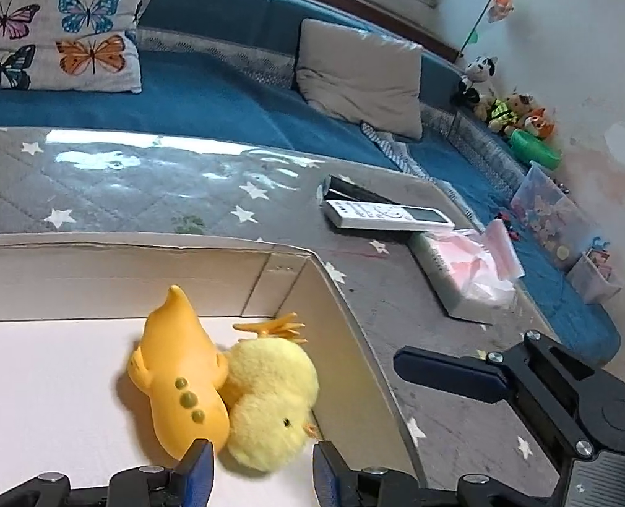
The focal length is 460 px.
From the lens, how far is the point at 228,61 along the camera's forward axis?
5.586ft

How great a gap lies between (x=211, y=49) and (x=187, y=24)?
0.141 m

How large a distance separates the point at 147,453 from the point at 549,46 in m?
2.537

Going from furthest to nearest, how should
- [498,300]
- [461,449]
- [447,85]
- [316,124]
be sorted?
1. [447,85]
2. [316,124]
3. [498,300]
4. [461,449]

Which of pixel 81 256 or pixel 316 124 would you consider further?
pixel 316 124

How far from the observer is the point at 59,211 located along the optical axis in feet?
1.121

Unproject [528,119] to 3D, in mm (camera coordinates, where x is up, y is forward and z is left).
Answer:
(718, 2088, -1090)

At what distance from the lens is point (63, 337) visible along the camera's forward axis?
0.844 ft

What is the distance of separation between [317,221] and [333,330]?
217 mm

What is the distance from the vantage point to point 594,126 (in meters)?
1.840

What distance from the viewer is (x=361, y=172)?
2.135 ft

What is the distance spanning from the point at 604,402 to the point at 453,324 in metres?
0.312

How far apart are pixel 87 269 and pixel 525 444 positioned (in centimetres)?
40.8

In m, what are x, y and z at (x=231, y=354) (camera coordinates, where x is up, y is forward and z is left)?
(-0.060, 0.267, 0.048)

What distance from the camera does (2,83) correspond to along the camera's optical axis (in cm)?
101.8

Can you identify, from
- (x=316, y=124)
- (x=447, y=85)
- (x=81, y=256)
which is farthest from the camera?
(x=447, y=85)

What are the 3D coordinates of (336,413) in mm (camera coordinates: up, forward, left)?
(-101, 281, -16)

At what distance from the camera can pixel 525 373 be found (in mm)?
184

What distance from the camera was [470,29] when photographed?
241.2 centimetres

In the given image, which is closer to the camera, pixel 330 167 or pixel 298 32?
pixel 330 167

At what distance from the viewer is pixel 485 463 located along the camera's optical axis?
0.345 metres

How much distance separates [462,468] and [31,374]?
0.325 metres

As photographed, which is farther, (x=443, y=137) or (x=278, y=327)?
(x=443, y=137)
